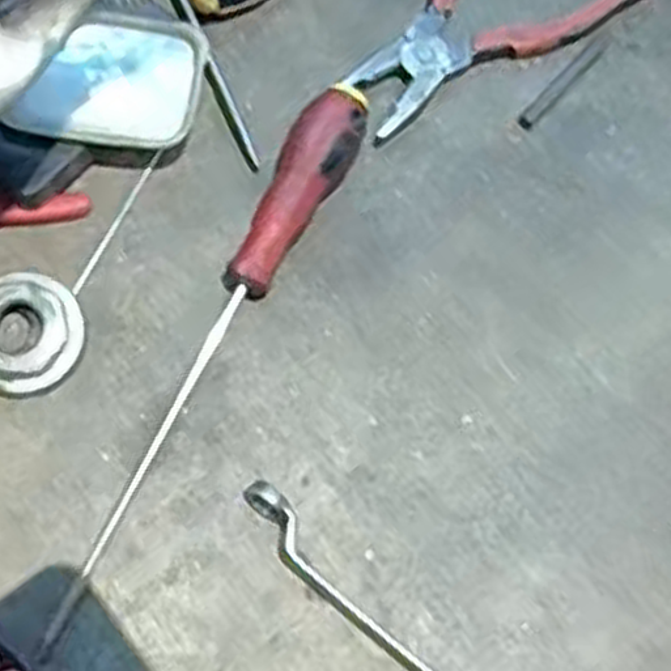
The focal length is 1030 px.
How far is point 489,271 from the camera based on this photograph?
0.533 m

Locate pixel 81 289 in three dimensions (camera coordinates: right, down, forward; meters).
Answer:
(-0.128, -0.023, 0.510)

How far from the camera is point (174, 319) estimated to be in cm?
51.0

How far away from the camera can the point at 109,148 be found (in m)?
0.518

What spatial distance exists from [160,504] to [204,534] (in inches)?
1.00

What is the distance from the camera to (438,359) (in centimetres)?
52.2

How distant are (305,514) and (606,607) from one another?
0.147m

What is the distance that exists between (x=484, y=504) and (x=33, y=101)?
298mm

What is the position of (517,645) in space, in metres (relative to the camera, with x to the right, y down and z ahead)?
(0.083, 0.142, 0.488)

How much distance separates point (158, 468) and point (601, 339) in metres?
0.229

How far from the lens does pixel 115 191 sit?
52.3cm

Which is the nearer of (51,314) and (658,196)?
(51,314)

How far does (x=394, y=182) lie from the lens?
537 millimetres

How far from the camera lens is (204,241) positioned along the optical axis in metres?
0.520

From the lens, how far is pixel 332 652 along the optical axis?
0.478 meters

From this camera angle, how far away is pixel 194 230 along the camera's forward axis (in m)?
0.522

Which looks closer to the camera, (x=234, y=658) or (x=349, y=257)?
(x=234, y=658)

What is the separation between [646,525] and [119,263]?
0.941 ft

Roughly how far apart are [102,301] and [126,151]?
7.9 centimetres

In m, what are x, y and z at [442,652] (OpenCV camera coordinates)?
(0.048, 0.145, 0.483)

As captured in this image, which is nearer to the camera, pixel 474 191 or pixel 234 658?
pixel 234 658
